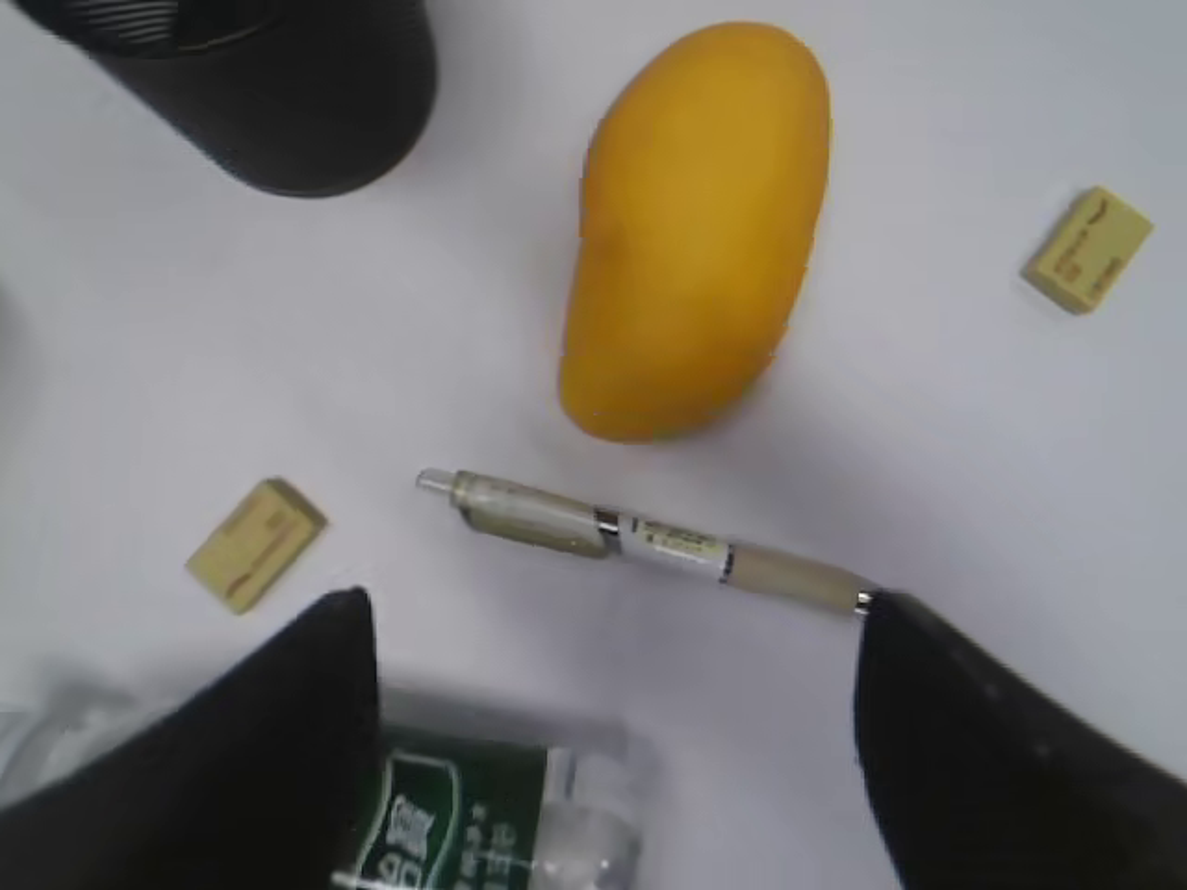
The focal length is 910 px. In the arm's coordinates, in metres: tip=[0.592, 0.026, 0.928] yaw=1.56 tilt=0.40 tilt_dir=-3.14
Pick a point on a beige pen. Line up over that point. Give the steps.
Beige pen: pixel (640, 538)
Where the gripper would land: (605, 539)
Error right in the picture: about 0.010 m
Error up in the picture: about 0.000 m
Picture right, in the arm's axes = (cos(yaw), sin(yaw)) = (cos(1.56), sin(1.56)) = (0.011, 1.000)
Picture up, in the arm's axes = (-sin(yaw), cos(yaw)) = (-1.000, 0.011)
Move = error right * picture right + error up * picture up = 0.010 * (0.011, 1.000) + 0.000 * (-1.000, 0.011) = (0.000, 0.010) m
New position = tip + move = (0.592, 0.026) + (0.000, 0.010) = (0.592, 0.036) m
Distance to move = sqrt(0.000^2 + 0.010^2) = 0.010 m
Already lined up (within 0.02 m)? 0.010 < 0.02, so yes
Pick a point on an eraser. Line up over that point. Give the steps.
Eraser: pixel (256, 542)
Where the gripper would land: (605, 539)
Error right in the picture: about -0.096 m
Error up in the picture: about -0.001 m
Picture right, in the arm's axes = (cos(yaw), sin(yaw)) = (cos(1.56), sin(1.56)) = (0.011, 1.000)
Picture up, in the arm's axes = (-sin(yaw), cos(yaw)) = (-1.000, 0.011)
Move = error right * picture right + error up * picture up = -0.096 * (0.011, 1.000) + (-0.001) * (-1.000, 0.011) = (0.000, -0.096) m
New position = tip + move = (0.592, 0.026) + (0.000, -0.096) = (0.592, -0.070) m
Distance to move = sqrt(0.000^2 + (-0.096)^2) = 0.096 m
Already lined up (within 0.02 m)? 0.096 >= 0.02, so no
